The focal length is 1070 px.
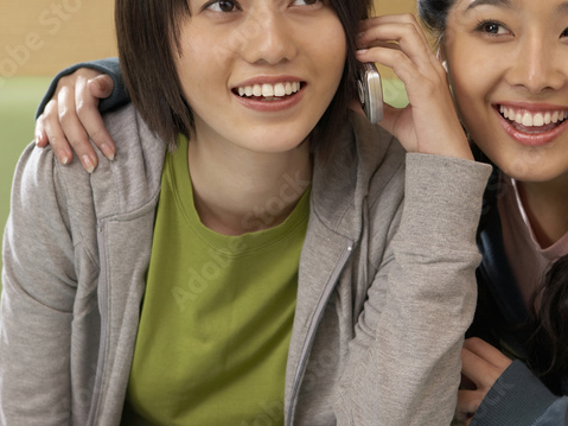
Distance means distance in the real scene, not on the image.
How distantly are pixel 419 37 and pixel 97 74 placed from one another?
419 mm

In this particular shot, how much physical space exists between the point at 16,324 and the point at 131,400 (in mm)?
176

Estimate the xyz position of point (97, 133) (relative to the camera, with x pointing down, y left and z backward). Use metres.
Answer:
(-0.09, 0.21, -1.25)

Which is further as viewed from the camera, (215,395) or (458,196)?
(215,395)

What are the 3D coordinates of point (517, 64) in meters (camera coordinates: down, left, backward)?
(-0.16, -0.26, -1.18)

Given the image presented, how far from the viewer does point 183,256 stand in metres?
1.27

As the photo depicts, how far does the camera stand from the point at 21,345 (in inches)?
49.6

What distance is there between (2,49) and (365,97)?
772 millimetres

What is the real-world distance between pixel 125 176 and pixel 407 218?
0.35 metres

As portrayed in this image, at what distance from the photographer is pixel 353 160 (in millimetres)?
1268

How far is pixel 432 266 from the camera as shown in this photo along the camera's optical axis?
1.06m

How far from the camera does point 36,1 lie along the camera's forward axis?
1.72 meters

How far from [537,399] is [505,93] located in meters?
0.36

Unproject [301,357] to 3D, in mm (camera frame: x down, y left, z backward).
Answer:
(166, -21, -1221)

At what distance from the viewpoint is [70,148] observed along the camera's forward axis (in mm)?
1243

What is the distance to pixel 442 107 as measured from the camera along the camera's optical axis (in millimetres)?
1141

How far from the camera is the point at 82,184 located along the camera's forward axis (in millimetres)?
1230

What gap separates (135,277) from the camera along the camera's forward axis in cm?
124

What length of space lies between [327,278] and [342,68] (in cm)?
23

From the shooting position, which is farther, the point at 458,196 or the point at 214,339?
the point at 214,339

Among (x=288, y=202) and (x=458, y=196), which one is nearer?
(x=458, y=196)
